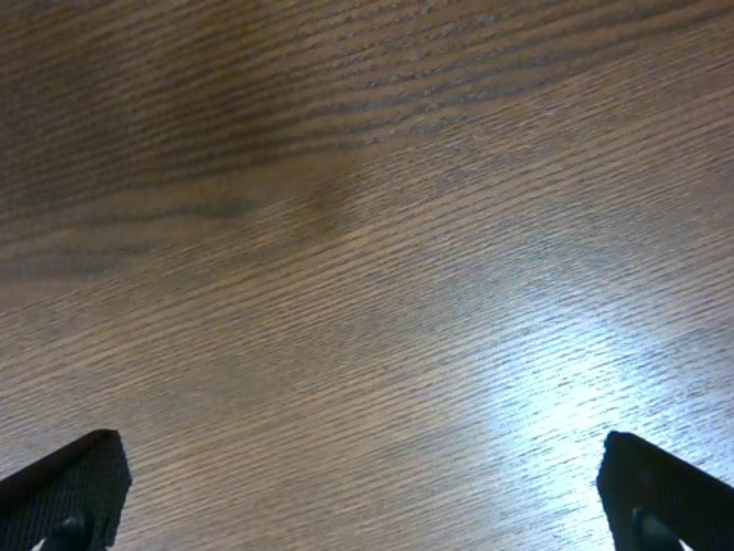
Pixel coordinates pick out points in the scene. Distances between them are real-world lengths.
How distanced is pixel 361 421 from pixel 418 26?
5.40 inches

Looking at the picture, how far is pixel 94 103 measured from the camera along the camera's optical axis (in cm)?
15.8

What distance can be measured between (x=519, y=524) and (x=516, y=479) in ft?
0.065

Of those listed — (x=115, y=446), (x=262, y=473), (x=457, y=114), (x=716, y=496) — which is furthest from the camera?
(x=262, y=473)

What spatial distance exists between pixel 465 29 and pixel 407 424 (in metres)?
0.138

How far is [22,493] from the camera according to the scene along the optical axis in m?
0.067

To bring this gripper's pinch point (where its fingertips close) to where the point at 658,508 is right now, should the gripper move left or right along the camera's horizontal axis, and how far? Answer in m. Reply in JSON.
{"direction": "right", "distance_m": 0.047}

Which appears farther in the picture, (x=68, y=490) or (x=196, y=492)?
(x=196, y=492)

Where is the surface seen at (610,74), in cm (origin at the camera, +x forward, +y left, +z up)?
(16.3, -8.0, 6.6)

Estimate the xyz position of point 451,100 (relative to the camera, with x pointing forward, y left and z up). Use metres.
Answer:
(0.163, -0.028, 0.057)

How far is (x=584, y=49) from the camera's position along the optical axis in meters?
0.162

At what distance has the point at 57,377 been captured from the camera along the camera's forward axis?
175mm

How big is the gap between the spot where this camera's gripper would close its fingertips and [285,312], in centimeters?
8.7

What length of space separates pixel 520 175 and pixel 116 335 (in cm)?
15.1

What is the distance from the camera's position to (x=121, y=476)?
0.305 feet

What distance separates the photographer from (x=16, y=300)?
6.65 inches

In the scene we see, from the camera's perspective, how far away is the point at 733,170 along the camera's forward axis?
0.172 m

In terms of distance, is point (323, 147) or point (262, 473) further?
point (262, 473)

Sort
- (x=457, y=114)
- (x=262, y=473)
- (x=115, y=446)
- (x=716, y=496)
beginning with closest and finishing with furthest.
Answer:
(x=716, y=496)
(x=115, y=446)
(x=457, y=114)
(x=262, y=473)

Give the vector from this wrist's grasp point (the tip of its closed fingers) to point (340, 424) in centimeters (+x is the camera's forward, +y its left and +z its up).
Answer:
(8.9, 0.8, -2.1)

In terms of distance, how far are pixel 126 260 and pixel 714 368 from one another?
21.7cm

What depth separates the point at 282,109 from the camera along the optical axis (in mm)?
161

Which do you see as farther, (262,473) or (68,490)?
(262,473)

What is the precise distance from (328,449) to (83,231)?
0.380 ft

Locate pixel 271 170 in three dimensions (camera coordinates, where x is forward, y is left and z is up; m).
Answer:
(0.165, 0.032, 0.035)

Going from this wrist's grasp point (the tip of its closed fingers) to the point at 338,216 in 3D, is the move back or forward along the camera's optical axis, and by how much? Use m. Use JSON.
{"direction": "forward", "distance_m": 0.074}

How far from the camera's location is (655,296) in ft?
0.589
